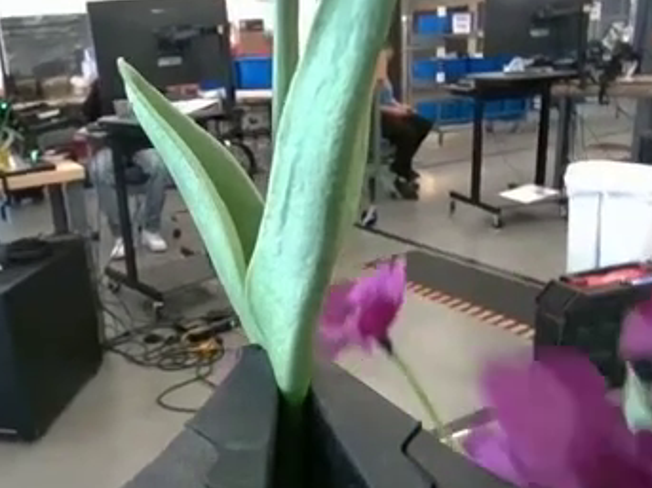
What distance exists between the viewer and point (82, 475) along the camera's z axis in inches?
71.88

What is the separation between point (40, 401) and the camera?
6.619ft

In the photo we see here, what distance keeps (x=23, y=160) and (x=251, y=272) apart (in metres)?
2.738

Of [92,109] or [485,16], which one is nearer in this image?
[92,109]

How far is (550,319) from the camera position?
2.209 meters

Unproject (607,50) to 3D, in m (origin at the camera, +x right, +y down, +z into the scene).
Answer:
(1.864, -1.306, 4.540)

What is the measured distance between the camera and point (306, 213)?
0.293 ft

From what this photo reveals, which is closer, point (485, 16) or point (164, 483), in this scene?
point (164, 483)

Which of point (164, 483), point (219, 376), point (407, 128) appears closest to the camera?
point (164, 483)

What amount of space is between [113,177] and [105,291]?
2.167ft

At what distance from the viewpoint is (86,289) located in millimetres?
2372

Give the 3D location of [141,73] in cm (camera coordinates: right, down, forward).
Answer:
(-90.9, -83.9, 294.3)

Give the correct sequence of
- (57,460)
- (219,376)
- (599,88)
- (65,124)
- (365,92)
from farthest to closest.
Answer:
(599,88)
(65,124)
(219,376)
(57,460)
(365,92)

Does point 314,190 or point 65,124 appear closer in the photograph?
point 314,190

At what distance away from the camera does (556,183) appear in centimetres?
468.8

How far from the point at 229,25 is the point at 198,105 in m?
0.419

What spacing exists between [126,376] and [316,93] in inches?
100.08

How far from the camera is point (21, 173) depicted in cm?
227.8

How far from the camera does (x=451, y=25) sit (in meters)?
5.154

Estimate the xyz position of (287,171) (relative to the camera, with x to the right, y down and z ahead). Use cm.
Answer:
(-0.6, -1.1, 9.1)

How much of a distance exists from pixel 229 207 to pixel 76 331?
7.877 ft

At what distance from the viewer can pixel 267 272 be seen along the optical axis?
3.71 inches

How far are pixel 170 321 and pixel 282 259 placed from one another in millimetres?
2967
